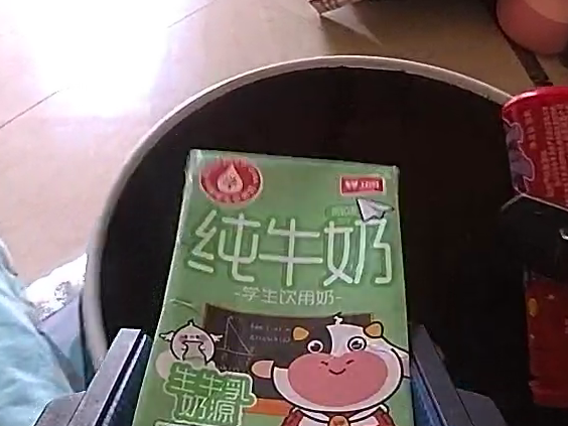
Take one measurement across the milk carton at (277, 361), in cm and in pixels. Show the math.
Real size ≈ 4.4 cm
Opposite edges: (150, 349), (410, 375)
Size in the image = √((410 - 150)² + (375 - 349)²) = 261 px
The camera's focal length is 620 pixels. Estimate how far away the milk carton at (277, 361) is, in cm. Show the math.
Distance = focal length · real size / size in the image = 620 · 4.4 / 261 = 10.5 cm
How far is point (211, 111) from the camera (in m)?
0.23
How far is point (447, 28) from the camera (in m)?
1.22
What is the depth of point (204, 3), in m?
1.23
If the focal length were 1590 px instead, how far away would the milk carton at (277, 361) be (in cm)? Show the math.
Distance = focal length · real size / size in the image = 1590 · 4.4 / 261 = 26.8 cm
